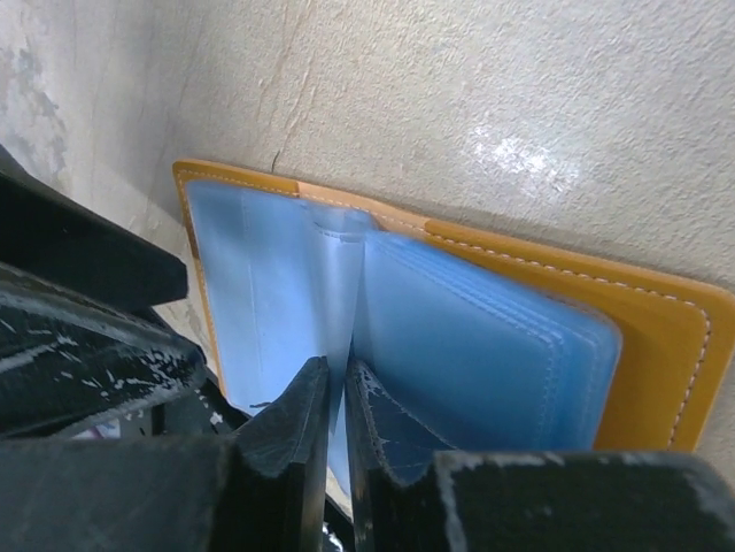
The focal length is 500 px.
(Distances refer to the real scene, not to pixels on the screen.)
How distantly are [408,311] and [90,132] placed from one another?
0.586 ft

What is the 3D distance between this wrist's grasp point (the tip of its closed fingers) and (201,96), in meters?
0.096

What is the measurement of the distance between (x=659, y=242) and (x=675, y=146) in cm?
1.6

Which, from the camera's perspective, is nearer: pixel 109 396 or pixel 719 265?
pixel 719 265

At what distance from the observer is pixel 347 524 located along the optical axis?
0.195 metres

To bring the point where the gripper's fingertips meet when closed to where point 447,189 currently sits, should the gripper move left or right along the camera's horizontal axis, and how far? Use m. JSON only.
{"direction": "right", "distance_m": 0.026}

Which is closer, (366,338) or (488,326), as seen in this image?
(488,326)

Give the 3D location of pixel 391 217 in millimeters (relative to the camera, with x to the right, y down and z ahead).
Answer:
(5, -14, 118)

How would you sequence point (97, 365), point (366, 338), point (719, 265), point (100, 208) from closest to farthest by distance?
point (719, 265) → point (97, 365) → point (366, 338) → point (100, 208)

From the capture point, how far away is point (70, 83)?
8.21 inches

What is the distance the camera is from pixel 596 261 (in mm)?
92

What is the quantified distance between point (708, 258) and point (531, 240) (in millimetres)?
30

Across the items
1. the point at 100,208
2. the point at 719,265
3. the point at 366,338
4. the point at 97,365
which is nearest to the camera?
the point at 719,265

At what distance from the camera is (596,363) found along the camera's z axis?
0.080m

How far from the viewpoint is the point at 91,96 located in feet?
0.657

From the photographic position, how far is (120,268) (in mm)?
156

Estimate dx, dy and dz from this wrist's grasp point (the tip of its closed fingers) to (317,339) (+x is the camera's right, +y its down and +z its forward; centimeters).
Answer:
(-0.6, -0.9, -0.1)

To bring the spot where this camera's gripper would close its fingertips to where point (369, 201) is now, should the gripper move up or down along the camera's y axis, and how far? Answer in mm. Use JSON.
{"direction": "up", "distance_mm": 46}

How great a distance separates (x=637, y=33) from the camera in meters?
0.079

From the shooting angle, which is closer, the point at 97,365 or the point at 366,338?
the point at 97,365

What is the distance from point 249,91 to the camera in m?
0.139

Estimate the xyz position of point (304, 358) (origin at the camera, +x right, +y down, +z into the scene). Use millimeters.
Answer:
(-20, 26, 155)

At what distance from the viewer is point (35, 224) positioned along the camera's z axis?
0.461 ft

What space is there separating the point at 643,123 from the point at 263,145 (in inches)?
3.86

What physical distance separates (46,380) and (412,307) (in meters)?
0.084

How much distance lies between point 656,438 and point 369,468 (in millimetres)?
59

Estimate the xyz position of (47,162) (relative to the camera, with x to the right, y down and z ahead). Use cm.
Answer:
(-17.3, -6.1, 26.0)
